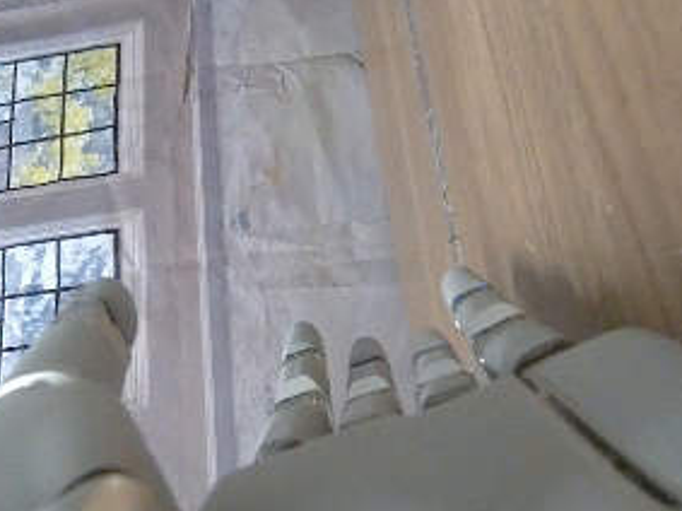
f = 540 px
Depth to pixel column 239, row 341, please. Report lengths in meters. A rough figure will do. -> 0.54 m
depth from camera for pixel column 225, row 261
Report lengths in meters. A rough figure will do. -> 0.57 m
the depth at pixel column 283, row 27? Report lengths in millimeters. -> 655 mm
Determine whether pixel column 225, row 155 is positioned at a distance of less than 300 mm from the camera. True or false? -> false
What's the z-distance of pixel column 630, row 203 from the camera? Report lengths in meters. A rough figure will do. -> 0.13 m
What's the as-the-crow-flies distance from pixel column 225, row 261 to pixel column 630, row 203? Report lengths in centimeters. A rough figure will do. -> 48 cm
